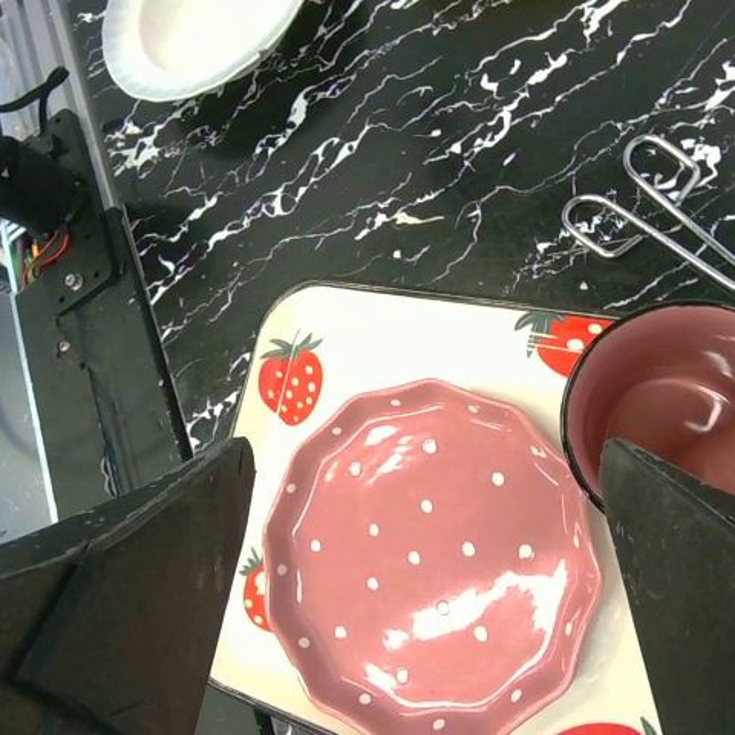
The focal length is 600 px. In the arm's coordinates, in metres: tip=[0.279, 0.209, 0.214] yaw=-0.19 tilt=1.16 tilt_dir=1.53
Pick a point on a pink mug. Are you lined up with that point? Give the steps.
Pink mug: pixel (694, 411)
Going straight down, the gripper lands at: (543, 497)
Error right in the image ≈ 0.080 m
Error up in the image ≈ 0.041 m
Image right, in the arm's axes = (cos(yaw), sin(yaw)) = (cos(-0.19), sin(-0.19)) = (0.982, -0.189)
Image up, in the arm's axes = (-sin(yaw), cos(yaw)) = (0.189, 0.982)
Move = error right × image right + error up × image up = 0.080 × (0.982, -0.189) + 0.041 × (0.189, 0.982) = (0.086, 0.025) m
Goal = tip + move = (0.279, 0.209) + (0.086, 0.025) = (0.365, 0.234) m
Length of the move = √(0.086² + 0.025²) = 0.090 m
Lined up (within 0.02 m)? 0.090 ≥ 0.02, so no
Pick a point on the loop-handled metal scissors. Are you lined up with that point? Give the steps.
Loop-handled metal scissors: pixel (665, 242)
Going straight down, the gripper lands at: (543, 497)
Error right in the image ≈ 0.076 m
Error up in the image ≈ 0.140 m
Image right, in the arm's axes = (cos(yaw), sin(yaw)) = (cos(-0.19), sin(-0.19)) = (0.982, -0.189)
Image up, in the arm's axes = (-sin(yaw), cos(yaw)) = (0.189, 0.982)
Move = error right × image right + error up × image up = 0.076 × (0.982, -0.189) + 0.140 × (0.189, 0.982) = (0.101, 0.123) m
Goal = tip + move = (0.279, 0.209) + (0.101, 0.123) = (0.380, 0.332) m
Length of the move = √(0.101² + 0.123²) = 0.159 m
Lined up (within 0.02 m)? 0.159 ≥ 0.02, so no
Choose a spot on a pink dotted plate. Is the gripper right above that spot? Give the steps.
Pink dotted plate: pixel (434, 559)
Going straight down, the gripper lands at: (543, 497)
Error right in the image ≈ -0.064 m
Error up in the image ≈ -0.034 m
Image right, in the arm's axes = (cos(yaw), sin(yaw)) = (cos(-0.19), sin(-0.19)) = (0.982, -0.189)
Image up, in the arm's axes = (-sin(yaw), cos(yaw)) = (0.189, 0.982)
Move = error right × image right + error up × image up = -0.064 × (0.982, -0.189) + (-0.034) × (0.189, 0.982) = (-0.069, -0.021) m
Goal = tip + move = (0.279, 0.209) + (-0.069, -0.021) = (0.210, 0.188) m
Length of the move = √((-0.069)² + (-0.021)²) = 0.072 m
Lined up (within 0.02 m)? 0.072 ≥ 0.02, so no
